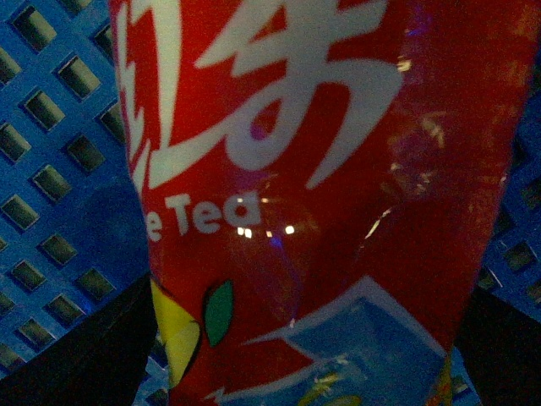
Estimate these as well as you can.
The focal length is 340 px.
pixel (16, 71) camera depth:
3.3 inches
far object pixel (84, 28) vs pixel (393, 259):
Pixel (84, 28)
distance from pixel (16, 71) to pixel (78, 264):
2.1 inches
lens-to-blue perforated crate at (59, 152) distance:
3.5 inches
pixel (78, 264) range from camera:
3.9 inches
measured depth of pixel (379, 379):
2.5 inches
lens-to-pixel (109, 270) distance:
3.9 inches
